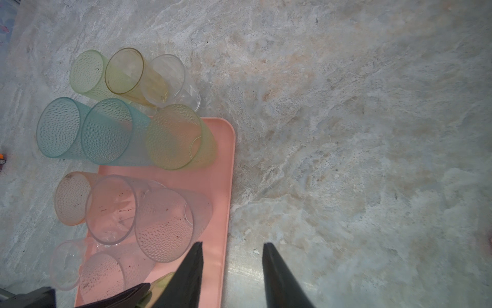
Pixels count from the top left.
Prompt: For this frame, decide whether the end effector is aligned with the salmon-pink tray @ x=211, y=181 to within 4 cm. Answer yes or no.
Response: No.

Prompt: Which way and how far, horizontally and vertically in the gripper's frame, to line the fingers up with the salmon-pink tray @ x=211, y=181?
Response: 3.5 cm left / 8.4 cm down.

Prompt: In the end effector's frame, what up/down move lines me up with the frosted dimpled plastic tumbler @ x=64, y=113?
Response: 2.7 cm up.

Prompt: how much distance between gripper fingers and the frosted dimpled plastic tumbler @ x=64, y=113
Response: About 28.9 cm.

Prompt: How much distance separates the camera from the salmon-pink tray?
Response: About 29.4 cm.

